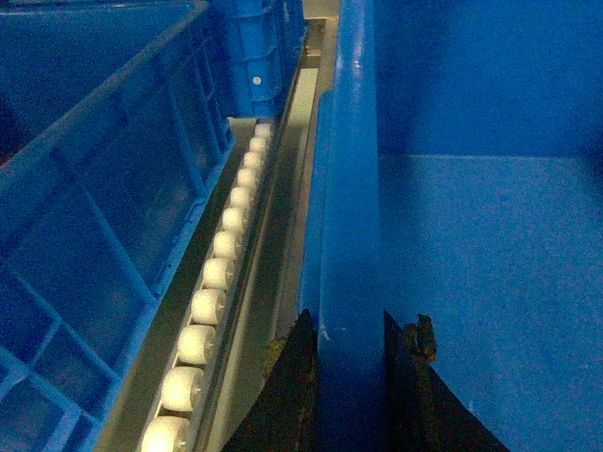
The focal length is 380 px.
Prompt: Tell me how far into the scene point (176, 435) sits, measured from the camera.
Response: Somewhere near 9.9 inches.

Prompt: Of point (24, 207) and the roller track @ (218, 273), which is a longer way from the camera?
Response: The roller track @ (218, 273) is the more distant one.

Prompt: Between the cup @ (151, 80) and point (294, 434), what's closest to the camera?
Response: I can't see the cup here.

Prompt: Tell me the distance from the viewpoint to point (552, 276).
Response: Close to 10.6 inches.

